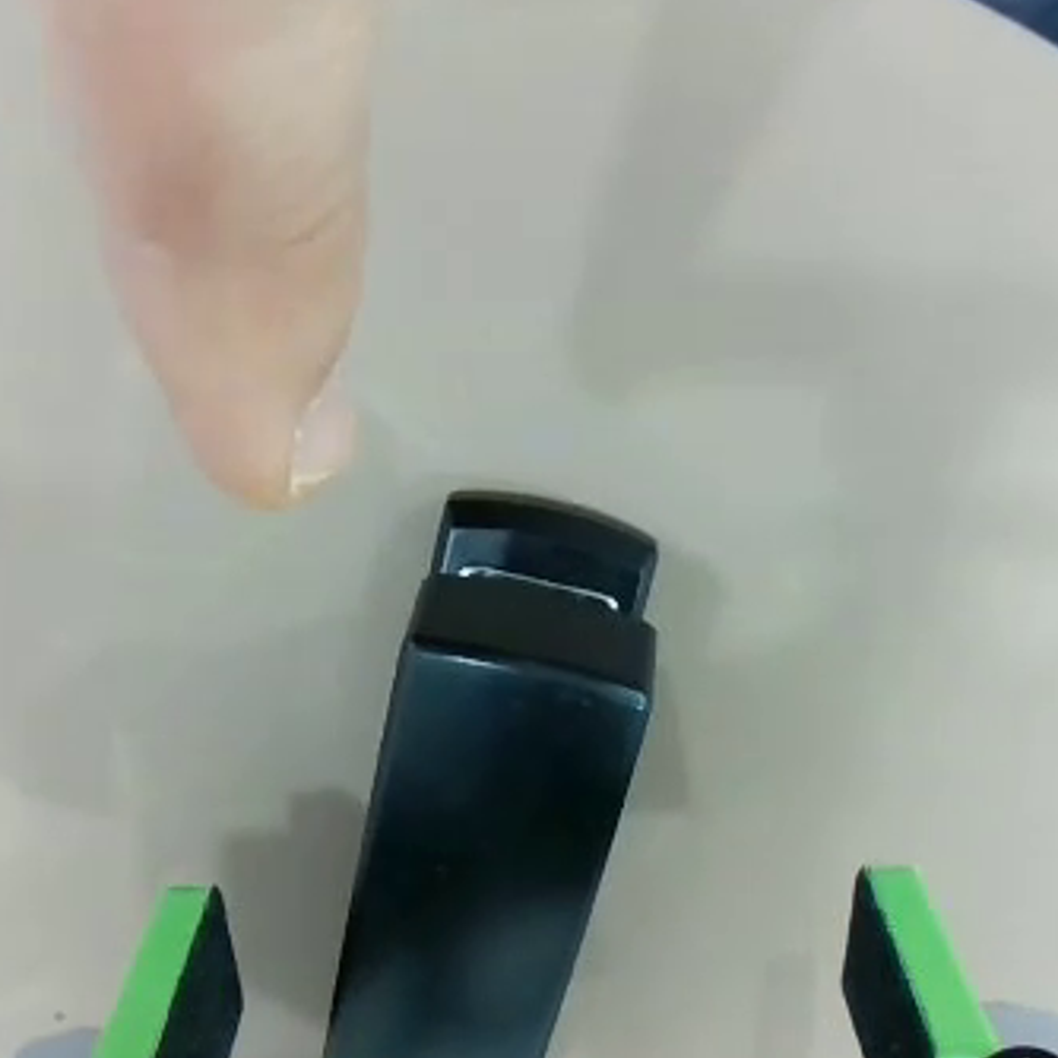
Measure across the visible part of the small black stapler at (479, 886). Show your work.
Real span ≈ 2.7 cm
Opposite edges: (361, 854), (591, 917)
Span in the image = sqrt((591 - 361)^2 + (917 - 854)^2) = 238 px
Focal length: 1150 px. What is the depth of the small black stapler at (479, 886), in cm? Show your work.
Depth = focal length * real span / span in the image = 1150 * 2.7 / 238 = 13.0 cm
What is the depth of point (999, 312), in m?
0.167
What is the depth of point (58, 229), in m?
0.167
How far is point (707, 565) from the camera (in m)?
0.173
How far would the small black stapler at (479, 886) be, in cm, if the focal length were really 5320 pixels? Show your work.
Depth = focal length * real span / span in the image = 5320 * 2.7 / 238 = 60.4 cm
